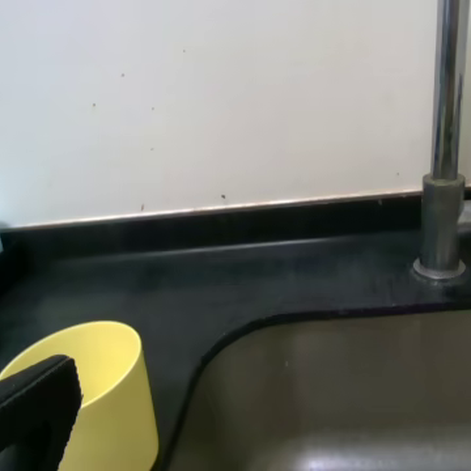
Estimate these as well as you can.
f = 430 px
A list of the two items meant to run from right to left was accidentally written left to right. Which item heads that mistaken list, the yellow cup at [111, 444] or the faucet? The yellow cup.
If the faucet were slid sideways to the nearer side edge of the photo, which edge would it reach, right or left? Right.
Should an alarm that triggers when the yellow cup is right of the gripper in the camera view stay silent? Yes.
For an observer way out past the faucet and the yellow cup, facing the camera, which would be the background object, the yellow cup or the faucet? The yellow cup.
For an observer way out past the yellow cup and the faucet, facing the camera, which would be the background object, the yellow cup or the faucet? The yellow cup.
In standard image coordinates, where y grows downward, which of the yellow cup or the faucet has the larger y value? The yellow cup.
